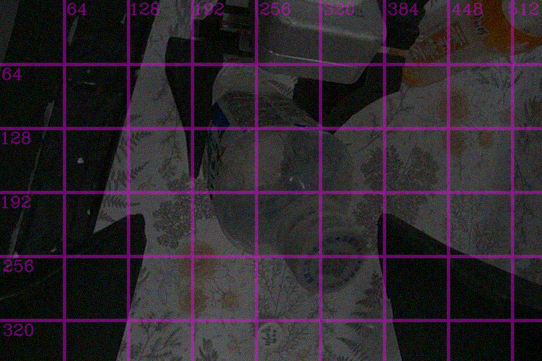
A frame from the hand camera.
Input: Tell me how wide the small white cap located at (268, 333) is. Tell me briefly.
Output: Around 2.8cm across.
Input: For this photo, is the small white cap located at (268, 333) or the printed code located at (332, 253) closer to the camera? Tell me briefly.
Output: That's the printed code.
